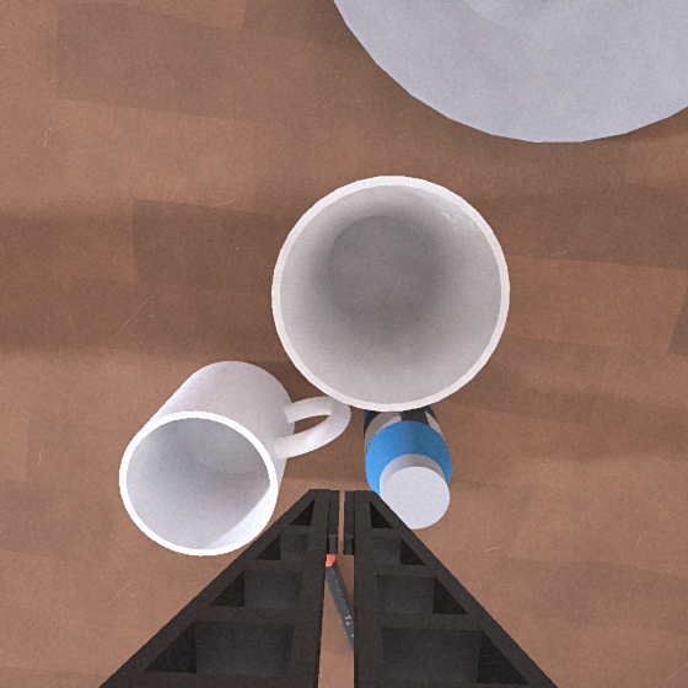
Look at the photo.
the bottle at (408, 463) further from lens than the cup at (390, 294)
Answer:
nope
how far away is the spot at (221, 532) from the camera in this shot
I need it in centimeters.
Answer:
Its depth is about 28.7 cm.
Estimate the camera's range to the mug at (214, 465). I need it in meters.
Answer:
Depth: 0.349 m.
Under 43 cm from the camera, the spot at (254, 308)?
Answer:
yep
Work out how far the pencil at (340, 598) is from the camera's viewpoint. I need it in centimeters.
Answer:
Estimated at 36.3 cm.
